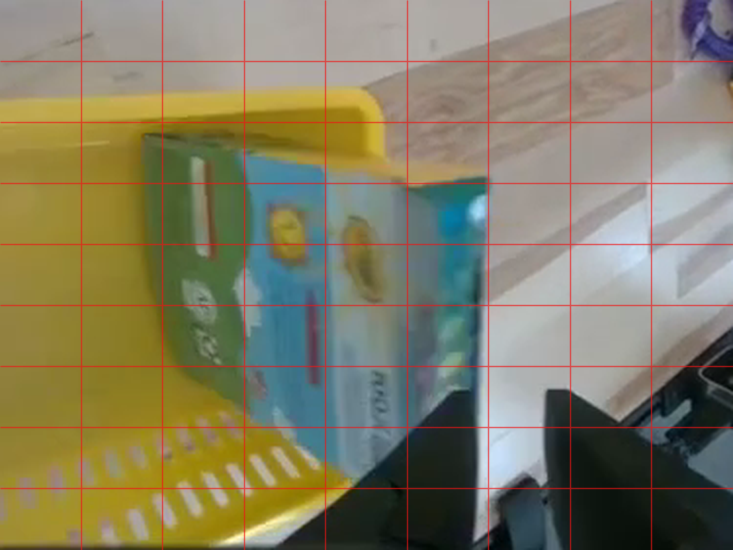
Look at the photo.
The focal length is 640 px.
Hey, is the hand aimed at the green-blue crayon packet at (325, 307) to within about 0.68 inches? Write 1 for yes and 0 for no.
0

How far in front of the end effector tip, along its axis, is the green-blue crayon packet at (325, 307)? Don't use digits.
One inch

